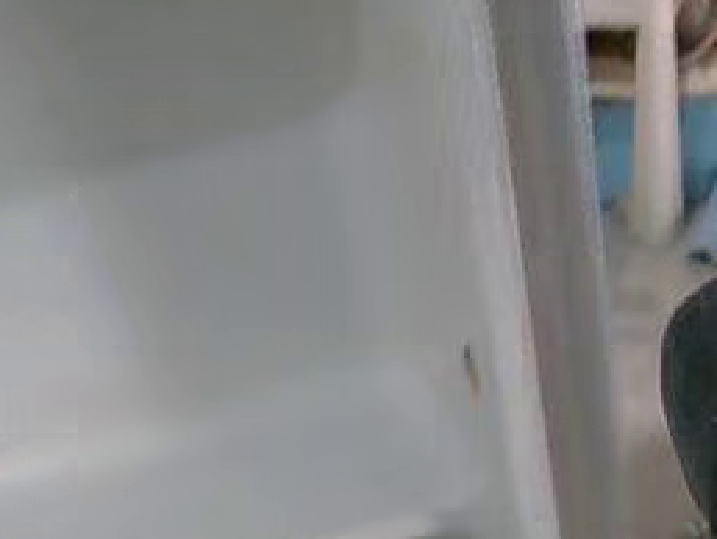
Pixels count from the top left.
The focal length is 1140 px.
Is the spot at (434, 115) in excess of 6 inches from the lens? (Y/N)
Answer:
Y.
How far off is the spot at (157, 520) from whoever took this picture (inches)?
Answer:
14.9
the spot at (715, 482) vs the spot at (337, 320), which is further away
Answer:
spot at (337, 320)
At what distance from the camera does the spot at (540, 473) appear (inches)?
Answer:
12.9
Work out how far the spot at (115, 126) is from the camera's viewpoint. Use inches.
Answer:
12.8
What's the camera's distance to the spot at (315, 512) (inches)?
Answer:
14.5
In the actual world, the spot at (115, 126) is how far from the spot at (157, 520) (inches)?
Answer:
5.4
